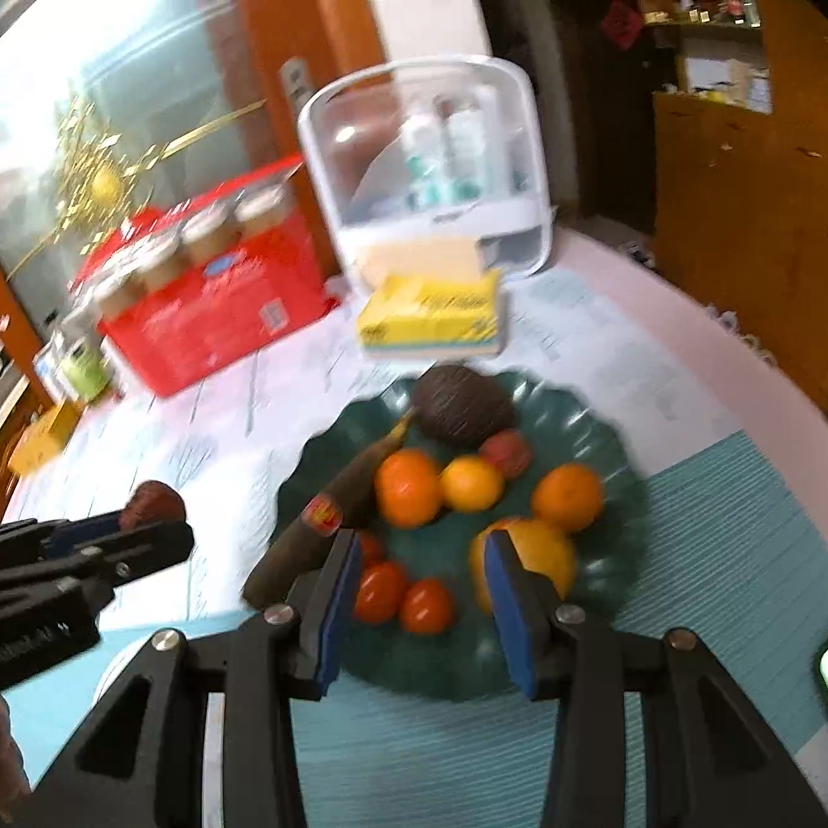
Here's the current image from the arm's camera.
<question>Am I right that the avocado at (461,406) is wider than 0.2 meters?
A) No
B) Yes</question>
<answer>A) No</answer>
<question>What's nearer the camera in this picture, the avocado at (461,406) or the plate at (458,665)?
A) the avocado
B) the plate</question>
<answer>B) the plate</answer>
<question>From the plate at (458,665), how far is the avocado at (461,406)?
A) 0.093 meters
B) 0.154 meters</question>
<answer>B) 0.154 meters</answer>
